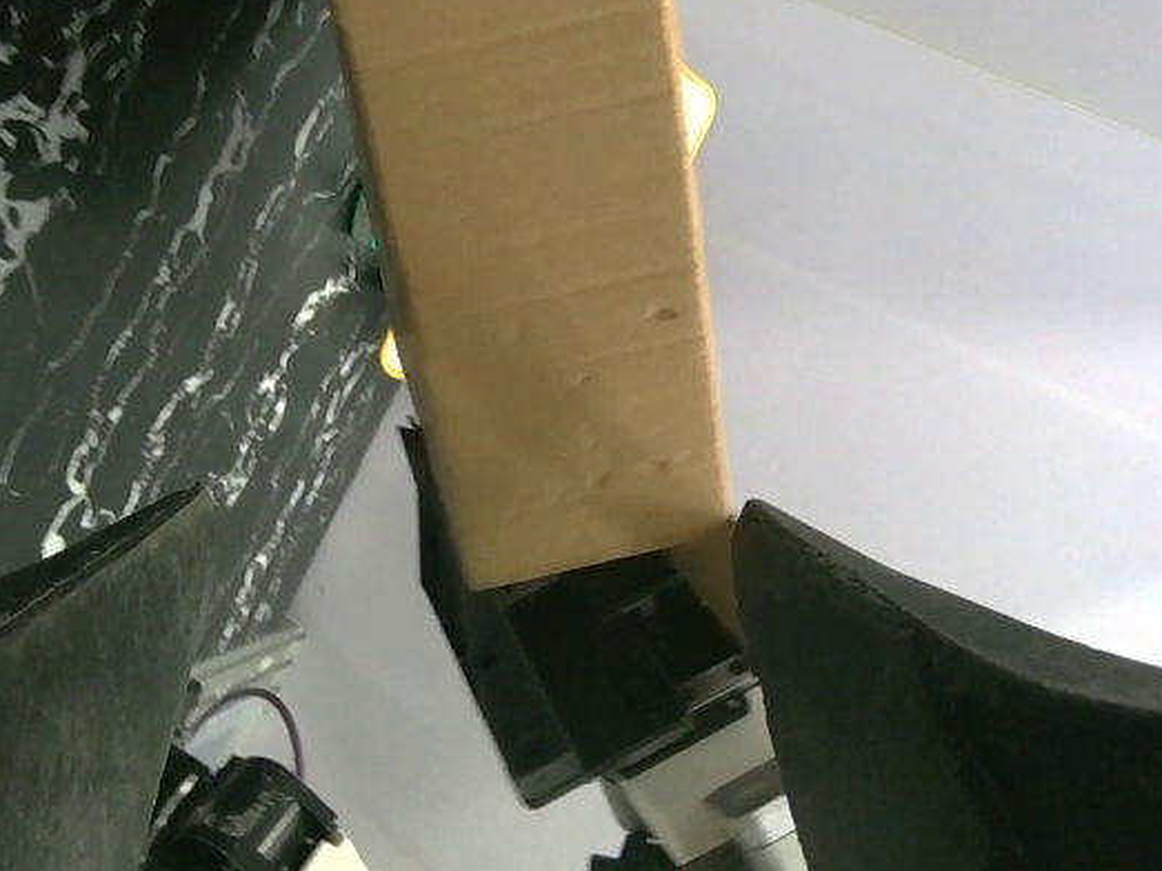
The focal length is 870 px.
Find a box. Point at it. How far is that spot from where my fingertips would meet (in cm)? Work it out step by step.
Where the fingertips would meet: pixel (468, 517), depth ≈ 14.9 cm
Box: pixel (503, 1), depth ≈ 15.8 cm
Forward = object depth − fingertip depth = 15.8 − 14.9 = 0.9 cm
Right of the fingertips ≈ 0.6 cm
Down from the fingertips ≈ -9.3 cm
Distance = √(forward² + right² + down²) = √(0.9² + 0.6² + (-9.3)²) = 9.4 cm
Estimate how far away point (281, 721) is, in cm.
83.6
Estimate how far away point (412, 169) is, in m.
0.166
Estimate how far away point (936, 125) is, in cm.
79.3
